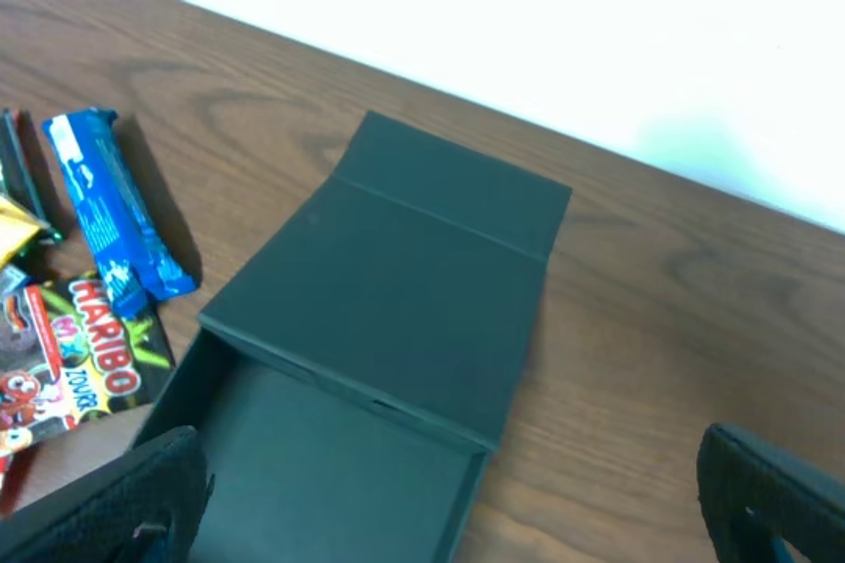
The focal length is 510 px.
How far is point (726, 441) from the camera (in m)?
0.085
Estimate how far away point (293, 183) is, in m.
0.442
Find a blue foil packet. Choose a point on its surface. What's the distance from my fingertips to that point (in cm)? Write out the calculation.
Where the fingertips would meet: at (443, 465), depth ≈ 9.5 cm
Blue foil packet: at (144, 276), depth ≈ 37.8 cm
Ahead = object depth - fingertip depth = 37.8 - 9.5 = 28.3 cm
Right of the fingertips ≈ -22.4 cm
Down from the fingertips ≈ -3.7 cm
Straight-line distance = √(ahead² + right² + down²) = √(28.3² + (-22.4)² + (-3.7)²) = 36.3 cm
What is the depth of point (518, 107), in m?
0.485
